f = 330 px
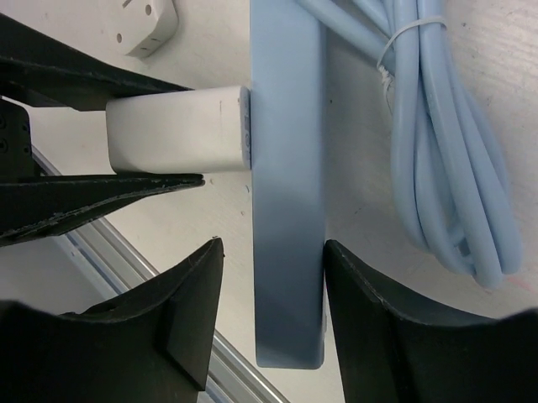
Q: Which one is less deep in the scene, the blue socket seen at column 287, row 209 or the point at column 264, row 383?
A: blue socket seen at column 287, row 209
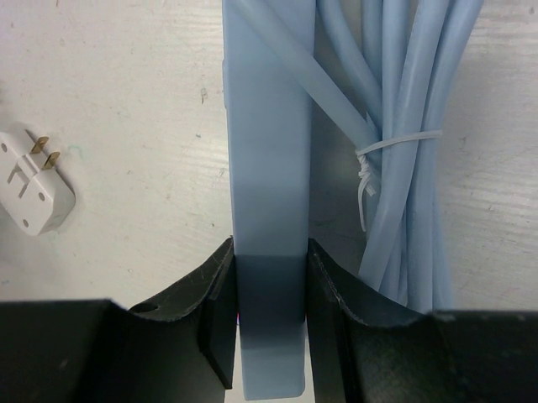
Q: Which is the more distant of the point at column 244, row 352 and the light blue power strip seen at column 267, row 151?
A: point at column 244, row 352
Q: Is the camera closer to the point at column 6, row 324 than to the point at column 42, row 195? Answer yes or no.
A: Yes.
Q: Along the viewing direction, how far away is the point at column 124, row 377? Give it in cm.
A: 4.4
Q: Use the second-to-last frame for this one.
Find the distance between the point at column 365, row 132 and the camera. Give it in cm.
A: 15.0
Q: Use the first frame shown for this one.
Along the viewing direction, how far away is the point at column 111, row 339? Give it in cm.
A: 5.0
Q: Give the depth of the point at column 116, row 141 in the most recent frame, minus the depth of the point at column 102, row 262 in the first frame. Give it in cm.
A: -15.5
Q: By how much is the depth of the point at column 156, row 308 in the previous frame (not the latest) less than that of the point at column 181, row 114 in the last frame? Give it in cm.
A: 8.3
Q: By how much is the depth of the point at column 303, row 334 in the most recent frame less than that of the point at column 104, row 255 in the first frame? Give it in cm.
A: 19.5
